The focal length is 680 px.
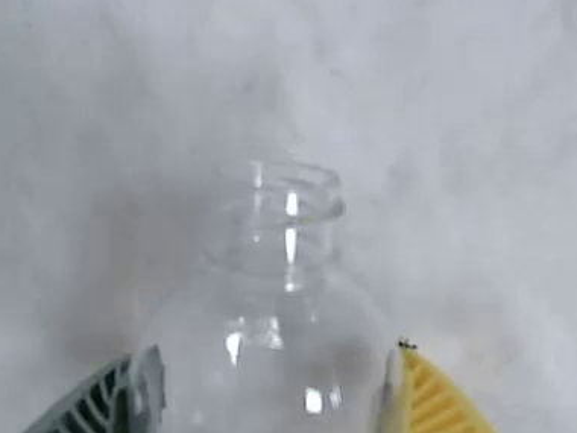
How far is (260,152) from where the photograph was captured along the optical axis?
126mm

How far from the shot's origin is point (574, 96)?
12.8 cm

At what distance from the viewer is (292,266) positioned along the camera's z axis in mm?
130

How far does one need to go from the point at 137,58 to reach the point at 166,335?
0.050m

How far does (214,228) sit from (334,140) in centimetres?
2.7

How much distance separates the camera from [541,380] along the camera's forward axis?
138 mm

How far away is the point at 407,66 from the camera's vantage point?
0.125 metres

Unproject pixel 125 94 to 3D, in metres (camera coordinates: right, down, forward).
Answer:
(-0.029, -0.022, 0.122)

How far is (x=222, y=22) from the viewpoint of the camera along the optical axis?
0.121 m

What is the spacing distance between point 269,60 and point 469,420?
0.225 ft

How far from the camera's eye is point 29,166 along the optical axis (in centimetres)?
12.3

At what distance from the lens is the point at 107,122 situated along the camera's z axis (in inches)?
4.83

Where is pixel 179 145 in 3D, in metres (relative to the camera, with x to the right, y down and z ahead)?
(-0.020, -0.013, 0.124)

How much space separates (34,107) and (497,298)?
9.3cm

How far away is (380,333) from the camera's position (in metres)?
0.131

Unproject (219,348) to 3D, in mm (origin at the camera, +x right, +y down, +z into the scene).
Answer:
(-13, 25, 126)
